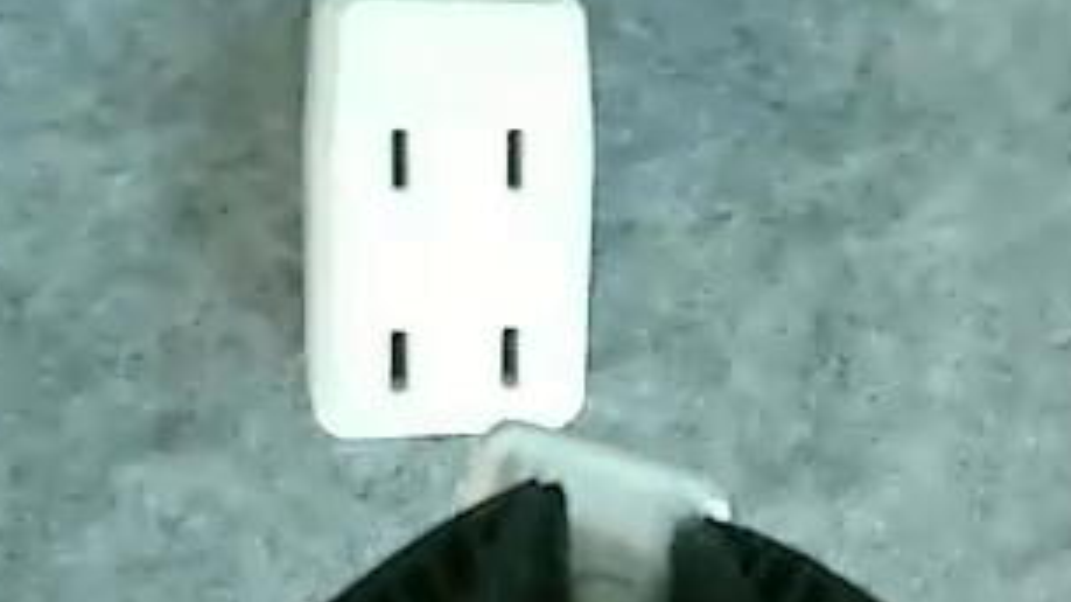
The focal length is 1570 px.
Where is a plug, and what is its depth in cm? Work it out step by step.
Location: (446, 103)
Edge pixels: (306, 169), (589, 169)
Span in the image = 589 − 306 = 283 px
Real span ≈ 2.9 cm
Distance = focal length × real span ÷ span in the image = 1570 × 2.9 ÷ 283 = 16.1 cm
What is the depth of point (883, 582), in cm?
21.5
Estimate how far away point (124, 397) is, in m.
0.175
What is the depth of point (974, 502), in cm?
21.5
